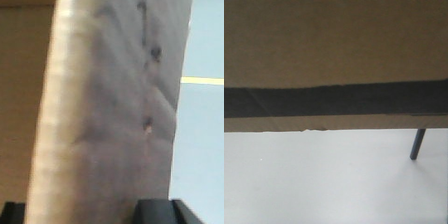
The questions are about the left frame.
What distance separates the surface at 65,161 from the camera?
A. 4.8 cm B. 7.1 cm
B. 7.1 cm

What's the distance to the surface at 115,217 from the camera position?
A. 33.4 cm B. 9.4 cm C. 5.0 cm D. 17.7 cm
B. 9.4 cm

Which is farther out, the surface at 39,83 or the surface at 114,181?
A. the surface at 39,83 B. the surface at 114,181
A. the surface at 39,83

